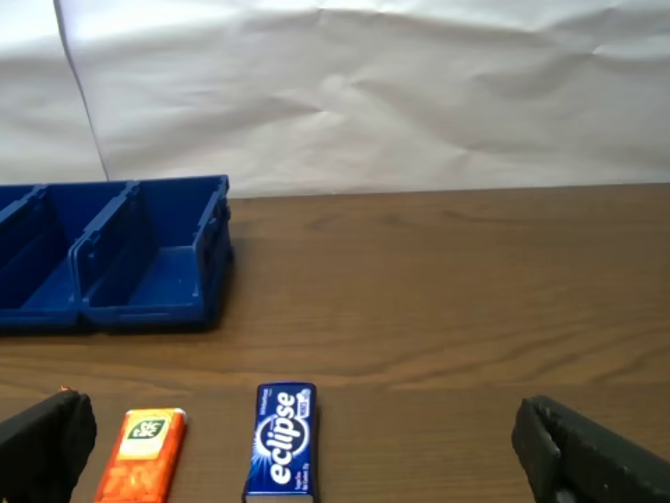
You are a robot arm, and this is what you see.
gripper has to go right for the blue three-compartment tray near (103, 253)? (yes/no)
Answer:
no
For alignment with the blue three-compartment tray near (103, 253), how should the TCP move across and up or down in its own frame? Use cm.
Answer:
left 18 cm; down 11 cm
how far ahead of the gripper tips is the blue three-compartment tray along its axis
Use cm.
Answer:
27 cm
